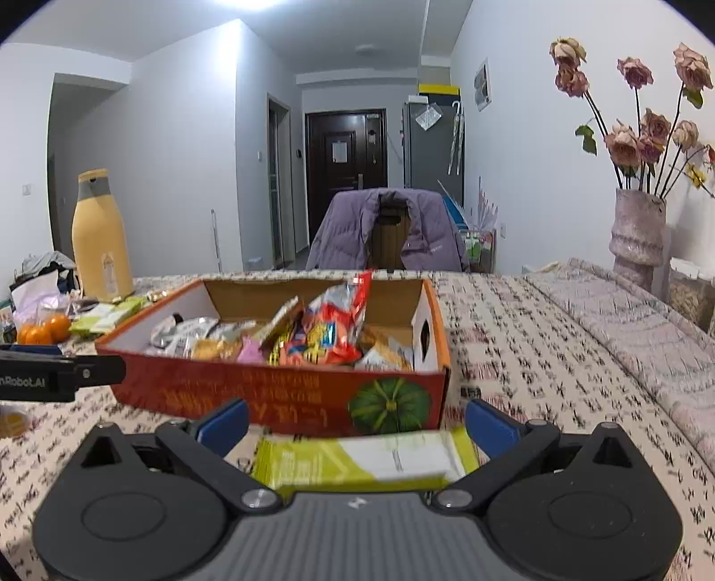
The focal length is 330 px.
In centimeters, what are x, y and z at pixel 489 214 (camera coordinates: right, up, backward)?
(87.2, 72.4, -201.2)

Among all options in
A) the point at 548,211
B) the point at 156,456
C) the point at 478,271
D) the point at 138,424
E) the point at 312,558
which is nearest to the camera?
the point at 312,558

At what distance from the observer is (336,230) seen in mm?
1230

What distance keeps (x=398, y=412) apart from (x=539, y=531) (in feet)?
0.611

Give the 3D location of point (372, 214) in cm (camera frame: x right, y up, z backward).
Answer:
(5.2, 40.2, -119.2)

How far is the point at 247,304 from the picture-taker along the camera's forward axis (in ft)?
1.494

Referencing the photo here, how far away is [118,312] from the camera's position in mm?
477

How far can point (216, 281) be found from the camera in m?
0.448

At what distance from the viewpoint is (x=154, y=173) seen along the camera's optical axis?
2.471 m

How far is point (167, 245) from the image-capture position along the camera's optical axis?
2735 mm

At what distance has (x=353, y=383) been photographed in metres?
0.220

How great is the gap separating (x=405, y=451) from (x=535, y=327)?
32.3 centimetres

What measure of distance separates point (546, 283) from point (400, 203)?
708 millimetres

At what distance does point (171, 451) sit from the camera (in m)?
0.068

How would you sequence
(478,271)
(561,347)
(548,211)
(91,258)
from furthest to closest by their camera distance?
1. (478,271)
2. (548,211)
3. (91,258)
4. (561,347)

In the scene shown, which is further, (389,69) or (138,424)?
(389,69)

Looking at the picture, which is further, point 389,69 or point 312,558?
point 389,69

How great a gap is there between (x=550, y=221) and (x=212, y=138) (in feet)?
8.705

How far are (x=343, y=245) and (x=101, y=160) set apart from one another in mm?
3241

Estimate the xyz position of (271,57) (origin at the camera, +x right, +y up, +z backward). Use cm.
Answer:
(-97.9, 297.8, -275.1)

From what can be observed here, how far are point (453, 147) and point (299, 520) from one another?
10.429ft

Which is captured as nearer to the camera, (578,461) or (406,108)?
(578,461)

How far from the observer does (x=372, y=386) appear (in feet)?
0.720
